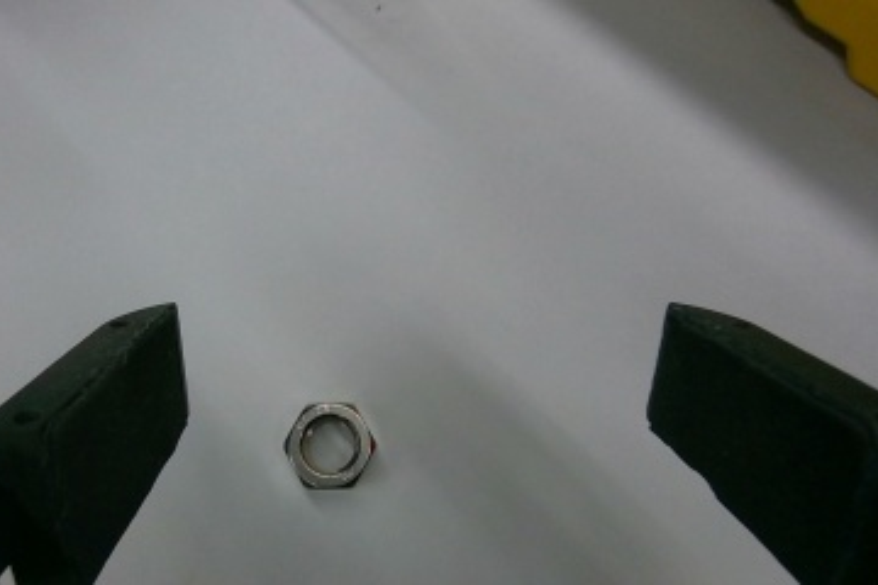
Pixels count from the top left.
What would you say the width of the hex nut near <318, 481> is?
Approx. 2.3 cm.
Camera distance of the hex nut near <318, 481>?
Approx. 13.3 cm.
